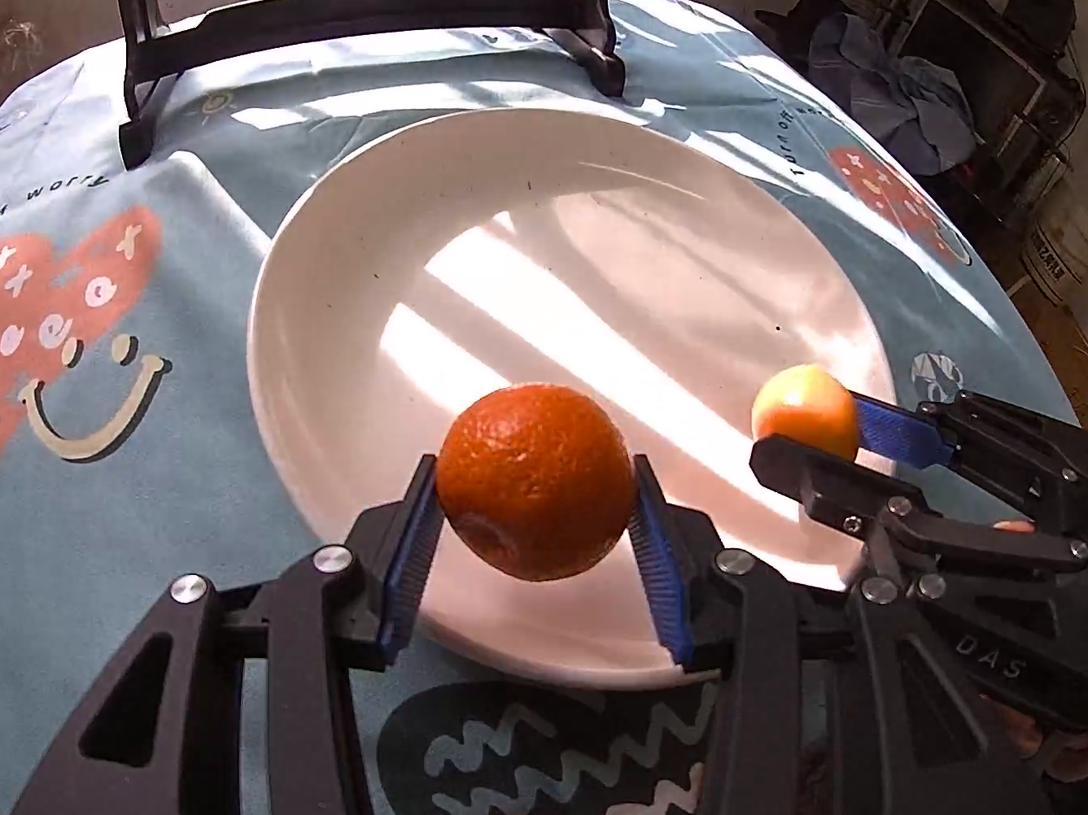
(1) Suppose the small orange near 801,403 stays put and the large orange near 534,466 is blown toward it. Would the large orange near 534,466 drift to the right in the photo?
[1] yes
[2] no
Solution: 1
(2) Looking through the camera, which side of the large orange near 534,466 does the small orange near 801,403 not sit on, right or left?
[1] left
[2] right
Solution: 1
